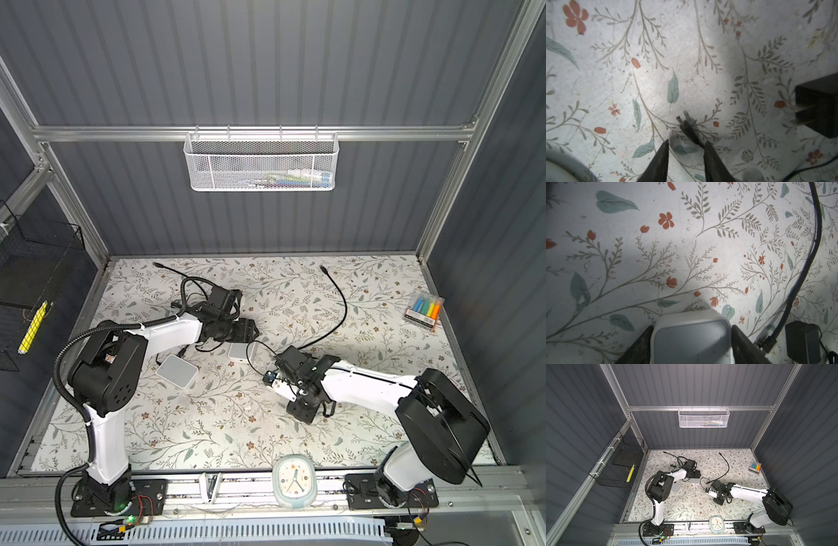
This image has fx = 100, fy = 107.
Current distance from fingertips to the switch at [691, 342]?
Roughly 0.6 inches.
